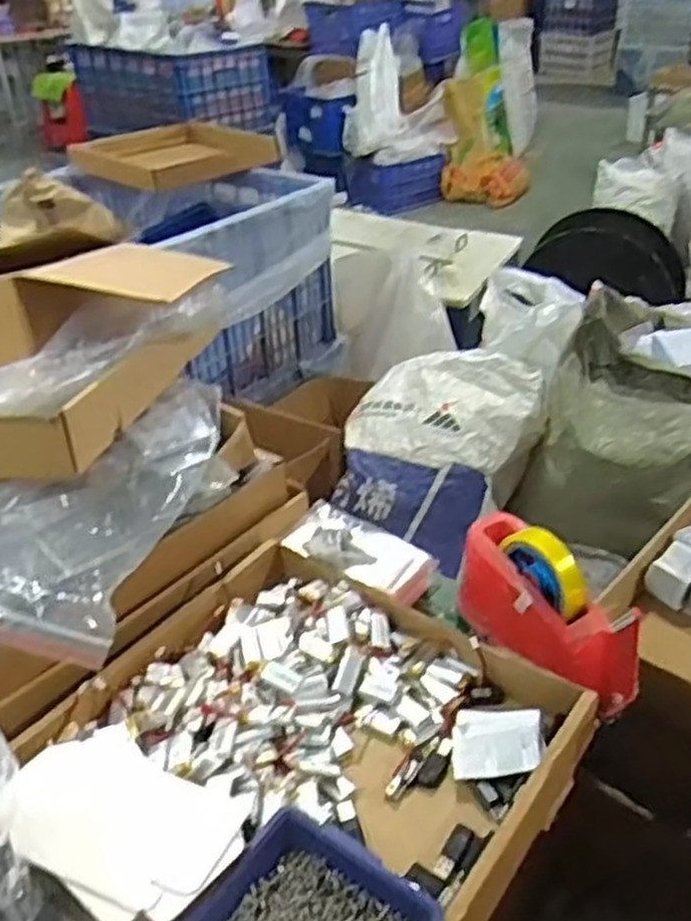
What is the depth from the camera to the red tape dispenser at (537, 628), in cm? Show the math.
Opposite edges: (463, 552), (639, 669)
Actual size across the line of sight: about 20.0 cm
Size in the image = sqrt((639 - 463)^2 + (669 - 552)^2) = 211 px
Focal length: about 790 px
Depth = focal length * actual size / size in the image = 790 * 20.0 / 211 = 74.9 cm
